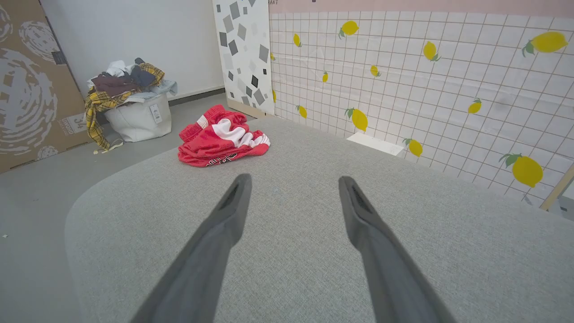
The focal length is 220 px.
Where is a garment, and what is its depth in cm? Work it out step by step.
Position in the image: (219, 141)
Endpoints: (214, 105), (226, 162)
Size in pixels = √((226 − 214)² + (162 − 105)²) = 58 px
Real size ≈ 11.2 cm
Distance = focal length × real size ÷ size in pixels = 220 × 11.2 ÷ 58 = 42.5 cm
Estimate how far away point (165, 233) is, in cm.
29.6
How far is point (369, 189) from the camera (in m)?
0.34
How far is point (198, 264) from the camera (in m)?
0.07
